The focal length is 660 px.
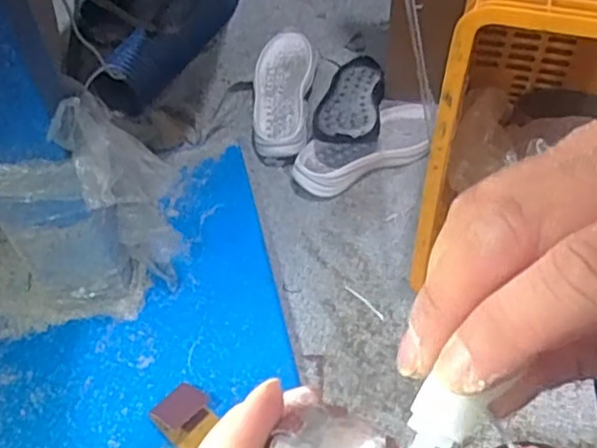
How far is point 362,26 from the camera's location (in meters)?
1.375

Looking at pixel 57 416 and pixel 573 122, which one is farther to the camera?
pixel 573 122

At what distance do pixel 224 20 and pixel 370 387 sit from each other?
85.2 cm

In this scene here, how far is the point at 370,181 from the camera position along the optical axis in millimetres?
1078

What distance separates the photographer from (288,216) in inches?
41.10

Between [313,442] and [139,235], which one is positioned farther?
[139,235]

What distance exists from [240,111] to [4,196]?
1.897ft

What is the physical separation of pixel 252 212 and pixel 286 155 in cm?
13.1

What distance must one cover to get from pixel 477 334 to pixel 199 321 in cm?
74.5

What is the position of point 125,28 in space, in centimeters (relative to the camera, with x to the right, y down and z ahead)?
(-34.2, -38.5, 129.0)

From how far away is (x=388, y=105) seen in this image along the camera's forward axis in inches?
45.50

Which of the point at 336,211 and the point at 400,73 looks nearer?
the point at 336,211

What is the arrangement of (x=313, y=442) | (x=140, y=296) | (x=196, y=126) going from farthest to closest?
(x=196, y=126)
(x=140, y=296)
(x=313, y=442)

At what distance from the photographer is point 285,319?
2.981ft

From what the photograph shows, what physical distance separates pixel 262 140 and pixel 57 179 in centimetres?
48.0

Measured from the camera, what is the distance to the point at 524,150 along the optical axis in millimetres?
927

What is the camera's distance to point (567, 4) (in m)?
0.572

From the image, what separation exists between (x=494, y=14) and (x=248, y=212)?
20.97 inches

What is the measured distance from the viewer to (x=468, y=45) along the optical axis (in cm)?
60.8

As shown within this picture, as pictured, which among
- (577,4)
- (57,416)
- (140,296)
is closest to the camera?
(577,4)

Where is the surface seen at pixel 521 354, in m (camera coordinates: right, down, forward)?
(0.051, 0.030, 0.153)

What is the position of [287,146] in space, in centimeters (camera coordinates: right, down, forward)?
(-1.8, -12.8, 108.8)

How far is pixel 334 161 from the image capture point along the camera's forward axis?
43.07 inches
